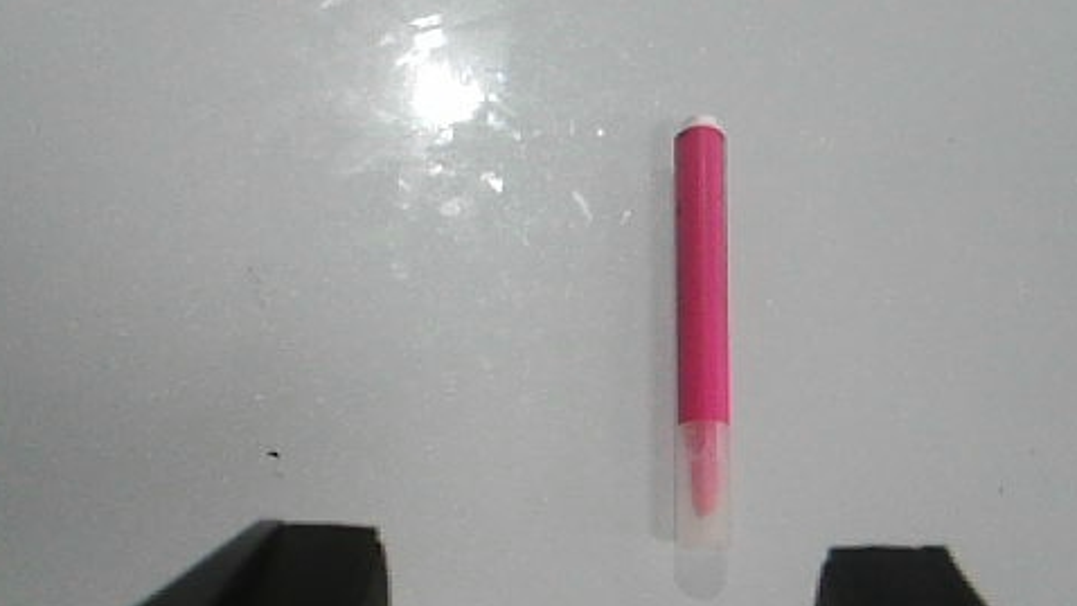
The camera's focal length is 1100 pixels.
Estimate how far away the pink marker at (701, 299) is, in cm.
33.2
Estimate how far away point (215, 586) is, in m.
0.099
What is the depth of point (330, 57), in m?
0.345
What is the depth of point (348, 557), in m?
0.108
